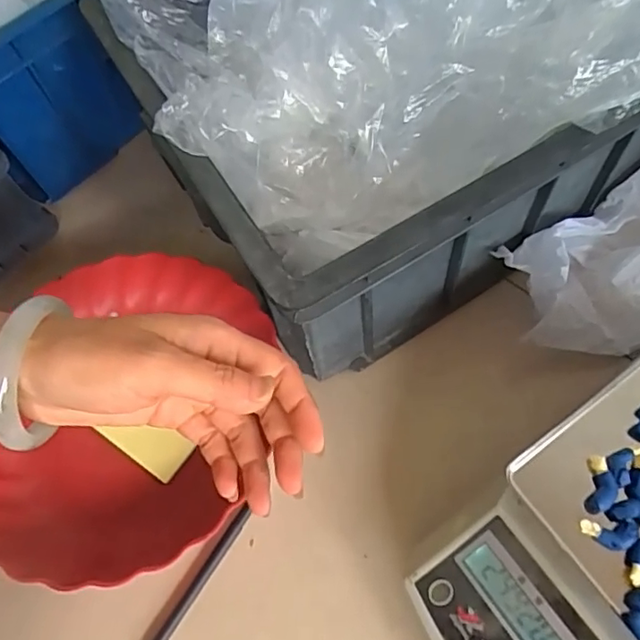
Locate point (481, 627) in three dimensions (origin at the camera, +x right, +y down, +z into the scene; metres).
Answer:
(0.095, 0.179, 0.330)

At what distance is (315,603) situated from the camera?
0.395 m

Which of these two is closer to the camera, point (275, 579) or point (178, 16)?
point (275, 579)

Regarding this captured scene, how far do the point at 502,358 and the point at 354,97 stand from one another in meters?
0.249

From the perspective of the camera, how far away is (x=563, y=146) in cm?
33.0

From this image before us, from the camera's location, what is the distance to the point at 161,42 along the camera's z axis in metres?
0.417

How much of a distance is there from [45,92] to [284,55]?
10.17 inches

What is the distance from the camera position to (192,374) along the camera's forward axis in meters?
0.237

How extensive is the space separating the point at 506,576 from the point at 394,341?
0.655ft

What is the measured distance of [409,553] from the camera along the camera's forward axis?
39.8cm

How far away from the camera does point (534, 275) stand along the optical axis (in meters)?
0.409

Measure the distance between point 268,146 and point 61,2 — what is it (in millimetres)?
236

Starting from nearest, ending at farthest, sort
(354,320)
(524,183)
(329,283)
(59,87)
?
(329,283) < (524,183) < (354,320) < (59,87)

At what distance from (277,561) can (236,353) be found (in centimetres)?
21.6

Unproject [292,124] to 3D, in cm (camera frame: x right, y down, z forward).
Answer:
(-2.3, -16.1, 44.0)

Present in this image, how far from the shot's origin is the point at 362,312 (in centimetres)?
38.2

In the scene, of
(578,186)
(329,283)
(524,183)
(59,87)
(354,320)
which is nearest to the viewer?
(329,283)

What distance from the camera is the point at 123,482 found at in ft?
1.467

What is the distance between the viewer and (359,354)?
0.455 metres

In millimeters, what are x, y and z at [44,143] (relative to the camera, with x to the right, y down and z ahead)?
(-271, -175, 542)

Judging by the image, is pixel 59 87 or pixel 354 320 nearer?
pixel 354 320

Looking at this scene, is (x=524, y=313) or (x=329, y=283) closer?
(x=329, y=283)

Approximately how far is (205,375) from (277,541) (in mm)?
223
